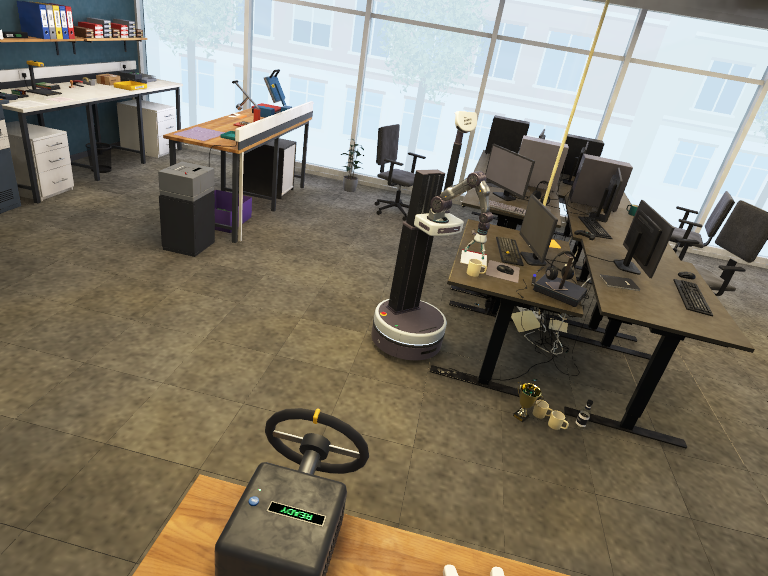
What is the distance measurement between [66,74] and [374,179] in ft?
12.252

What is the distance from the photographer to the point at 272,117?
4.857m

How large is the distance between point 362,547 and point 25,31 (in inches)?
234.67

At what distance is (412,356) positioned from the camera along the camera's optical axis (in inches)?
135.98

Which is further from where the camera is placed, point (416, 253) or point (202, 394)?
point (416, 253)

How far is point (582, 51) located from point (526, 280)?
3.956 m

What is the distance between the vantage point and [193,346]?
3.299 meters

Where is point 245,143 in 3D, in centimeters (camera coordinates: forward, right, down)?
(439.3, -120.2, -125.4)

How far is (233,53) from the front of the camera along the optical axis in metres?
21.490

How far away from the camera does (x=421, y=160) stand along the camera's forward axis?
865.69 inches

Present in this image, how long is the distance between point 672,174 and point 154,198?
23976 mm

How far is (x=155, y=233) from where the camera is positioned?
4.662 m

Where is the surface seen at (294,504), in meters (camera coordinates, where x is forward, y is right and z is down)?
(1.192, -0.211, 0.510)

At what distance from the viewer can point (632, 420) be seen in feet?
10.368

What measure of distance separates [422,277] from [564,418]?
1289 millimetres

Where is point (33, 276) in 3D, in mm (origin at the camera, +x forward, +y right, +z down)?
(3733, -2585, -85)

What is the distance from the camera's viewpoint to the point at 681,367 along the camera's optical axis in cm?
399.4

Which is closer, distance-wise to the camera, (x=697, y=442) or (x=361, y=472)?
(x=361, y=472)

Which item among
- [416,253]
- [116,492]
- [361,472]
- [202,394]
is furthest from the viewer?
[416,253]

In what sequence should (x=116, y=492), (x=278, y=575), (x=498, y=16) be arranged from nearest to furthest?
(x=278, y=575)
(x=116, y=492)
(x=498, y=16)

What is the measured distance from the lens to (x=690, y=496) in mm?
2805

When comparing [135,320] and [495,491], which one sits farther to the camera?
[135,320]

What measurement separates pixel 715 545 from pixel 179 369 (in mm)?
3064
